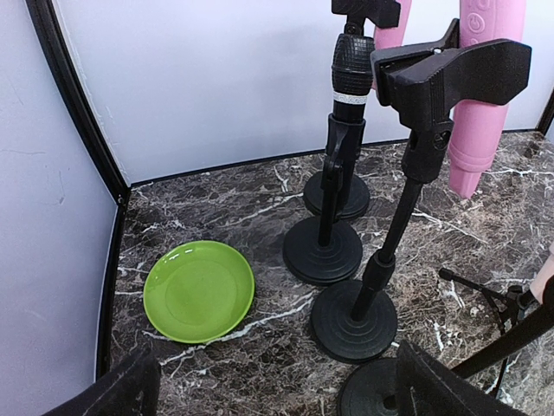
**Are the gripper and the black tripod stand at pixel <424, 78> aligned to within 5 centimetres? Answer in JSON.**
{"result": false}

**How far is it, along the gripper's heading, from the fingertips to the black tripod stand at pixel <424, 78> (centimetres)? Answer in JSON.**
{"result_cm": 4.6}

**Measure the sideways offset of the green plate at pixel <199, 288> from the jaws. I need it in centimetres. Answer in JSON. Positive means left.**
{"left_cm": 9.8}

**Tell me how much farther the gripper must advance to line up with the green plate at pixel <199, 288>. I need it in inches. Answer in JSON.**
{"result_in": 9.5}

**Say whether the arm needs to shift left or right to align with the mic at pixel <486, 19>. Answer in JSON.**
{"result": "right"}

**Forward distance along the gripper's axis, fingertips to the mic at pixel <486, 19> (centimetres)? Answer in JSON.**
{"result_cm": 5.1}

